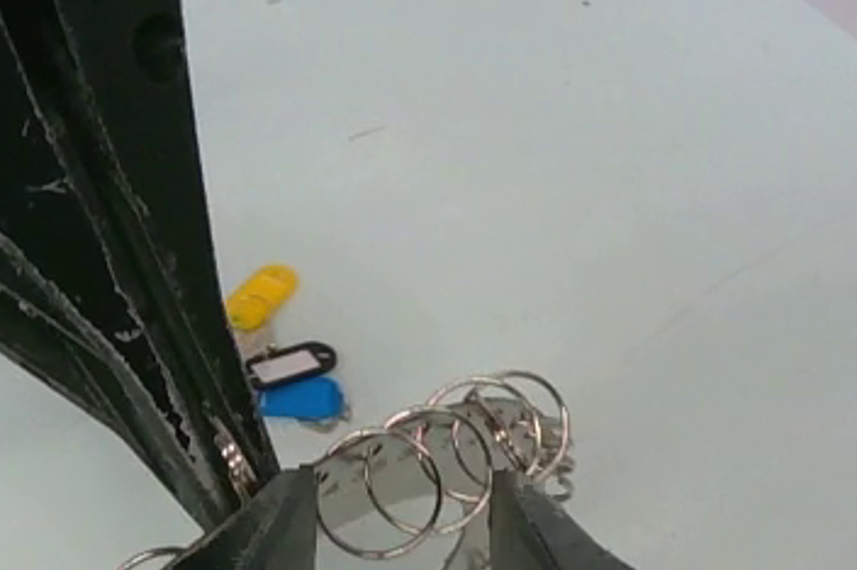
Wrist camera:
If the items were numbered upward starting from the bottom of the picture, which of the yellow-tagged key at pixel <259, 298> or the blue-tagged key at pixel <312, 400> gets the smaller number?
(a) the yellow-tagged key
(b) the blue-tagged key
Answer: b
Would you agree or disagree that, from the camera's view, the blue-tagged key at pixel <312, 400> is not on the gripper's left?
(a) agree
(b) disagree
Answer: b
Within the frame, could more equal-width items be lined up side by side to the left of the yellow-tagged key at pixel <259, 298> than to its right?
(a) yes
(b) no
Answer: b
